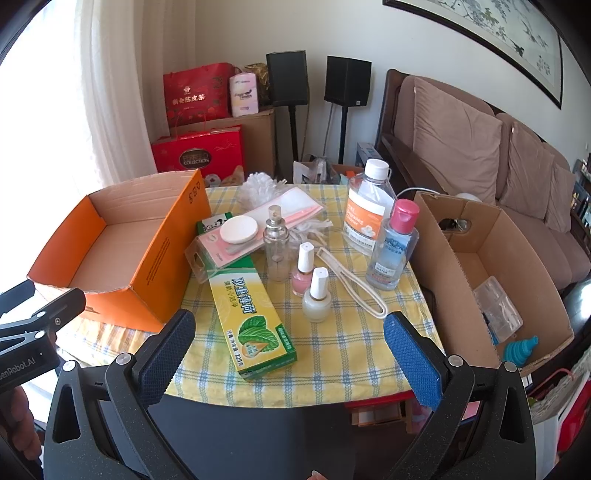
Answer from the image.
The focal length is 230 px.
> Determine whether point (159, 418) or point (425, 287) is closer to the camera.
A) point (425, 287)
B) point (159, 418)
B
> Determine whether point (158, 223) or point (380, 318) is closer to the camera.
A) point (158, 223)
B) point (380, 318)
B
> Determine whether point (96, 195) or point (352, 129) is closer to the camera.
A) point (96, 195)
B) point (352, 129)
A
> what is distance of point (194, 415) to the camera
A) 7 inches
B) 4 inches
A
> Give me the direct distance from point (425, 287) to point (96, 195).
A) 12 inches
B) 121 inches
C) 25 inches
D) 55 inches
C
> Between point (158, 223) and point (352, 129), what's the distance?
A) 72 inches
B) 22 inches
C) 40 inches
C
